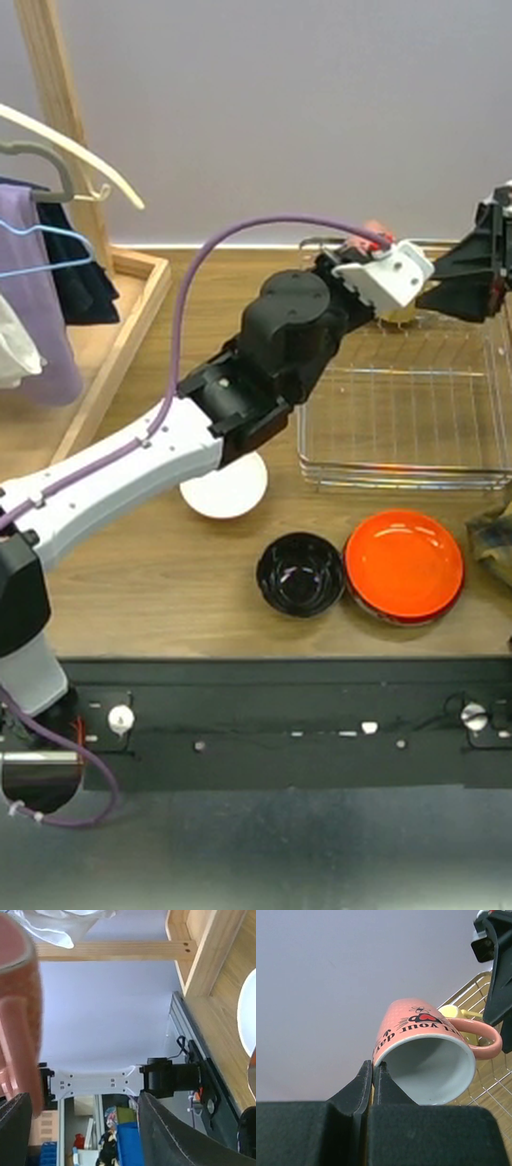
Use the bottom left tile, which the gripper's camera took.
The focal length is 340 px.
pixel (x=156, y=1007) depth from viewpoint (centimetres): 101.9
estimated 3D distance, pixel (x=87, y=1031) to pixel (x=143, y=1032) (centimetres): 17.6
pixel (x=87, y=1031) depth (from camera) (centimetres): 104.2
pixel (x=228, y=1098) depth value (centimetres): 66.5
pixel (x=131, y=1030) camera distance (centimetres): 106.5
